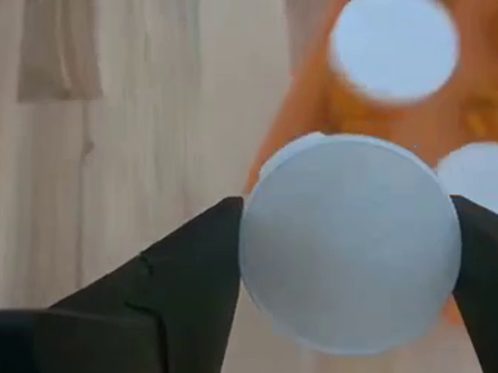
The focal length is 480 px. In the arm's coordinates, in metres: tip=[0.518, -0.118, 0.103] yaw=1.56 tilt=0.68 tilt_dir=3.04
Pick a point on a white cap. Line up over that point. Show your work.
White cap: pixel (349, 226)
Spot straight below the gripper: (342, 212)
Error right in the picture ≈ -0.002 m
Error up in the picture ≈ -0.005 m
Picture right, in the arm's axes = (cos(yaw), sin(yaw)) = (cos(1.56), sin(1.56)) = (0.011, 1.000)
Picture up, in the arm's axes = (-sin(yaw), cos(yaw)) = (-1.000, 0.011)
Move = error right × picture right + error up × picture up = -0.002 × (0.011, 1.000) + (-0.005) × (-1.000, 0.011) = (0.005, -0.002) m
Goal = tip + move = (0.518, -0.118) + (0.005, -0.002) = (0.523, -0.120) m
Distance to move = √(0.005² + (-0.002)²) = 0.005 m
Already lined up (within 0.02 m)? 0.005 < 0.02, so yes
